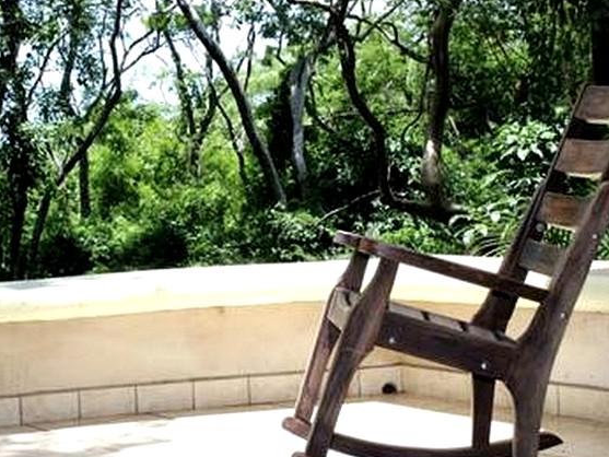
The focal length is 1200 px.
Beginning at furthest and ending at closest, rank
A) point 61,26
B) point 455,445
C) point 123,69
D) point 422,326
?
point 123,69 > point 61,26 > point 455,445 > point 422,326

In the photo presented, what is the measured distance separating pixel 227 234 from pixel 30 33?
9.13 ft

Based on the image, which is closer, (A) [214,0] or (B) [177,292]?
(B) [177,292]

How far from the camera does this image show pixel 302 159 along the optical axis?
36.5ft

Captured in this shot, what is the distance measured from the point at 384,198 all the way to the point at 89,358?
5639 millimetres

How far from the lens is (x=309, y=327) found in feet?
14.3

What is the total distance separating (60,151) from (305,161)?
2.21 m

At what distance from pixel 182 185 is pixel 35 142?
3.04 meters

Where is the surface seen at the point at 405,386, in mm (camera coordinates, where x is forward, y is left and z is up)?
(4538, -381, -599)

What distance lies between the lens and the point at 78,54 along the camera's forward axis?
10724 millimetres

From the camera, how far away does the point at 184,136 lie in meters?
13.1

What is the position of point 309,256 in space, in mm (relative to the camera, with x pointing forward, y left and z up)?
(9687, -44, -225)

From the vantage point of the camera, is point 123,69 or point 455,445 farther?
point 123,69

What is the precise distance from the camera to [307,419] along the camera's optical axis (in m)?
3.14

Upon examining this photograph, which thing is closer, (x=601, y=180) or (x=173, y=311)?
(x=601, y=180)

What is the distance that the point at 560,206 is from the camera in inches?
121

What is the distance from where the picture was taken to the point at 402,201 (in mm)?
9301

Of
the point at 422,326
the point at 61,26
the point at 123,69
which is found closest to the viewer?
the point at 422,326

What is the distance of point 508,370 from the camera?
279cm

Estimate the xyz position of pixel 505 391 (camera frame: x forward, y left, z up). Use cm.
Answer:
(414, -70, -57)

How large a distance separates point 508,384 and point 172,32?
9638 mm

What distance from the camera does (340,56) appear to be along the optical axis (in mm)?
9931

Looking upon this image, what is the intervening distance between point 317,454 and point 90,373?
5.23 ft
